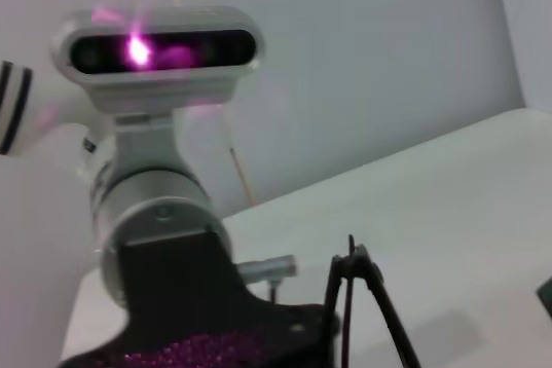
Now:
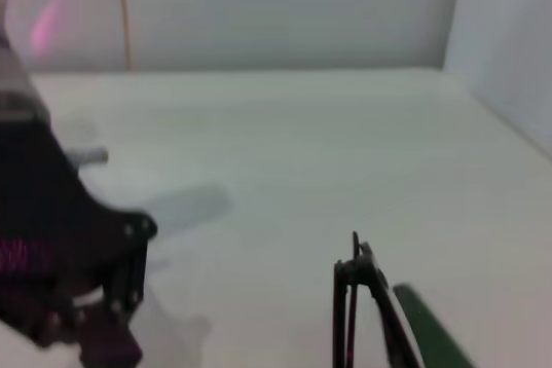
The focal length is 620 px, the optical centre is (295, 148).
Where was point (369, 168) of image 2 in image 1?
[490, 210]
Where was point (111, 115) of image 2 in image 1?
[251, 244]
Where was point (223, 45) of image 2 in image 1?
[322, 156]
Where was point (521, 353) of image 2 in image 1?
out of view
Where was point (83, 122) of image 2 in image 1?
[231, 257]
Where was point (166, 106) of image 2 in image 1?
[292, 221]
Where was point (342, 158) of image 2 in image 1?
[462, 210]
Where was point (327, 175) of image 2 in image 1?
[453, 228]
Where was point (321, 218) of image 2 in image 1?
[462, 265]
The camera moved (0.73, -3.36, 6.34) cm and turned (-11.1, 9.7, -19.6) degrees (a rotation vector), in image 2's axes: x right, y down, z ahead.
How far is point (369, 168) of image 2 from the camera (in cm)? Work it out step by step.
Match in image 1: (490, 210)
Lens distortion: small
With the camera's turn undone = (490, 210) rotated by (11.1, -9.7, 19.6) degrees = (370, 133)
Parallax in y = 133 - 168 = -35 px
Pixels from centre = 133 - 148 = -15 px
Depth = (focal length · move down - pixels from centre · move ahead) / parallax = (620 · (-3.36) - (-15) · 6.34) / (-35) = (-2083.2 - (-95.1)) / (-35) = -1988.1 / (-35) = 56.8 cm
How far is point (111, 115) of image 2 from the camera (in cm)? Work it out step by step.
Match in image 1: (251, 244)
Lens distortion: small
With the camera's turn undone = (251, 244) rotated by (11.1, -9.7, 19.6) degrees = (136, 87)
Parallax in y = 87 - 115 = -28 px
Pixels from centre = 87 - 148 = -61 px
Depth = (focal length · move down - pixels from centre · move ahead) / parallax = (620 · (-3.36) - (-61) · 6.34) / (-28) = (-2083.2 - (-386.74)) / (-28) = -1696.46 / (-28) = 60.6 cm
